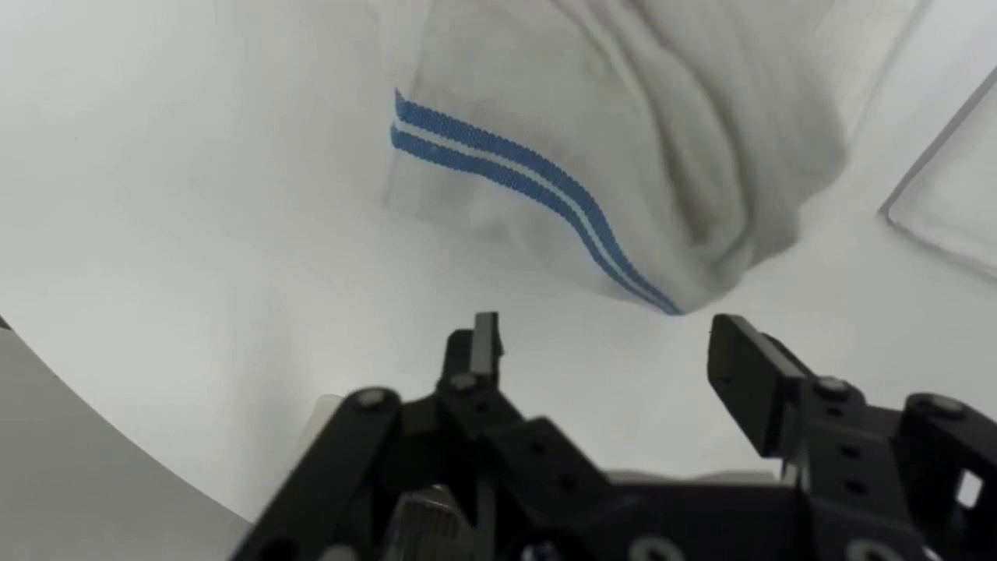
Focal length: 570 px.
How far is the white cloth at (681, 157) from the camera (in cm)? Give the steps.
Actual size ≈ 19.8 cm
Opposite edges: (394, 157), (843, 157)
Size in pixels = 843 − 394 = 449 px
Depth = focal length × actual size / size in pixels = 570 × 19.8 / 449 = 25.1 cm
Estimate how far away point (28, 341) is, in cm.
45.4
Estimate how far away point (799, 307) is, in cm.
28.8
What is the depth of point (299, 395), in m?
0.429
